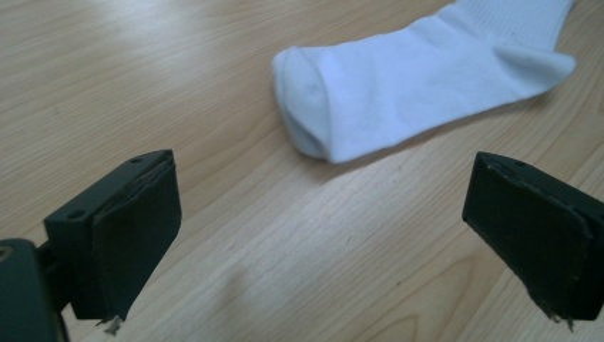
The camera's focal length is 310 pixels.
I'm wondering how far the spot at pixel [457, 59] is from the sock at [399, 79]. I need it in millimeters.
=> About 42 millimeters.
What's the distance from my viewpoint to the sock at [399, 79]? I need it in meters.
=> About 0.186 meters.
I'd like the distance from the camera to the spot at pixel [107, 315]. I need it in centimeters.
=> About 6.2 centimeters.
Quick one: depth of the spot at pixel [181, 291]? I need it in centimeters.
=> About 13.2 centimeters.
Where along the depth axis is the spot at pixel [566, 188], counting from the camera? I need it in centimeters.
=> About 7.0 centimeters.
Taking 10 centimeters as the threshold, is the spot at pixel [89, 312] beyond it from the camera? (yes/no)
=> No.
